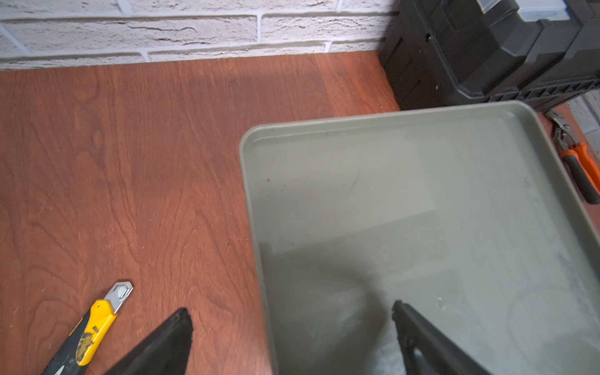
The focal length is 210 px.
What is the lateral distance, with direction, from the gripper tips to the yellow-black utility knife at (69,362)? In millimetres, please.
=> Left by 239 mm
Would the black toolbox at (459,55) remain out ahead of the end effector after it moves 560 mm forward? (yes/no)
=> No
Should the end effector go left or right so it's aligned with the black toolbox?
=> Right
How far away does the yellow-black utility knife sit from the point where this was shot? In millimetres, please.
=> About 221 mm
